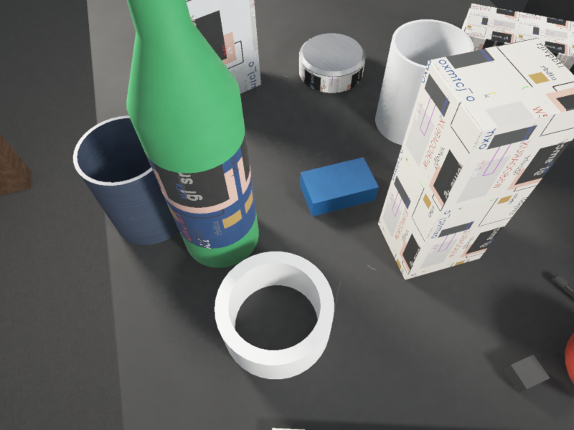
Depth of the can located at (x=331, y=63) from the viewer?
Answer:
The can located at (x=331, y=63) lies at roughly 54.1 cm from the camera.
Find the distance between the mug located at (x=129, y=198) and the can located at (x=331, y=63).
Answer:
Measured point to point, the mug located at (x=129, y=198) and the can located at (x=331, y=63) are 30.8 cm apart.
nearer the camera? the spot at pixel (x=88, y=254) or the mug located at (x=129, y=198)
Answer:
Of the spot at pixel (x=88, y=254) and the mug located at (x=129, y=198), the camera is closer to the mug located at (x=129, y=198).
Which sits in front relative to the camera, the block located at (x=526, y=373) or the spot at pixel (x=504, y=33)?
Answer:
Between the spot at pixel (x=504, y=33) and the block located at (x=526, y=373), the nearer to the camera turns out to be the block located at (x=526, y=373).
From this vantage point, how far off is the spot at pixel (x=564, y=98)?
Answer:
In camera coordinates, the spot at pixel (x=564, y=98) has a depth of 26.0 cm.
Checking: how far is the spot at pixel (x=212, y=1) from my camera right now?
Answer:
From the viewpoint of this photo, the spot at pixel (x=212, y=1) is 44.8 cm away.
